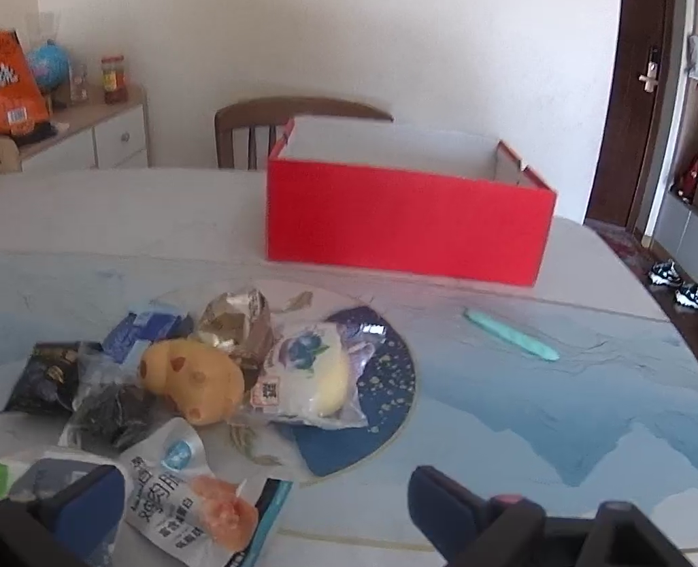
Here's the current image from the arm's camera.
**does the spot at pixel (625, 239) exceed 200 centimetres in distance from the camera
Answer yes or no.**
Yes.

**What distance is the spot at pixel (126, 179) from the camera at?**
71.9 centimetres.

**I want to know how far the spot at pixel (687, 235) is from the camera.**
242.6 centimetres.

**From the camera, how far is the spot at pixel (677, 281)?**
237.2 centimetres.

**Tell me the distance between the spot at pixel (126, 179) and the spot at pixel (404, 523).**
66.2 centimetres.

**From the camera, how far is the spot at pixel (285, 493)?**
23.7 centimetres.

